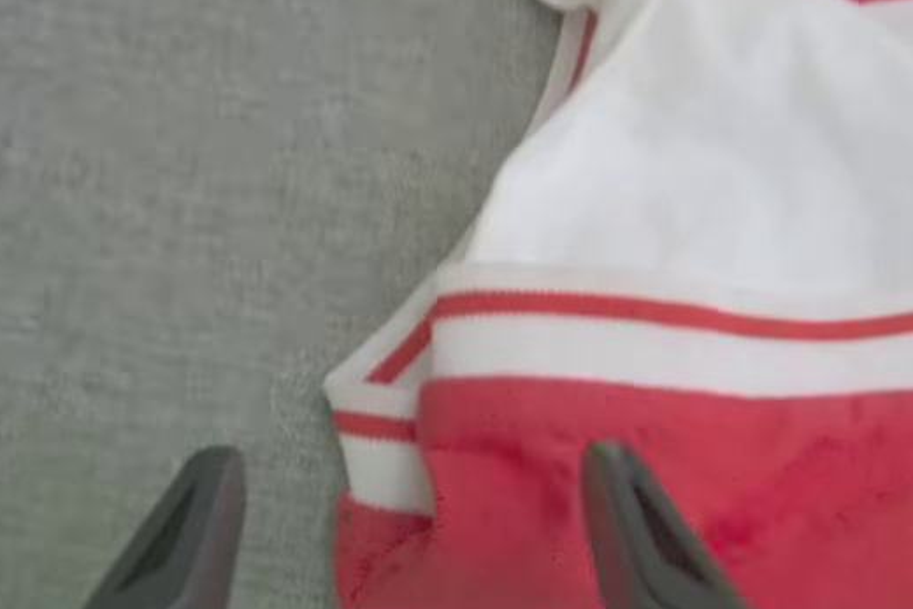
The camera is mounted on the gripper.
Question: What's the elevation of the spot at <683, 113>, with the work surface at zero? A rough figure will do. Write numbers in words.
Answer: Two centimetres

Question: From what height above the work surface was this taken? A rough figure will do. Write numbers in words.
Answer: Thirteen centimetres

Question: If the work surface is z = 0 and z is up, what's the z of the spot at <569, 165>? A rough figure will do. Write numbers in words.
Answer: Two centimetres

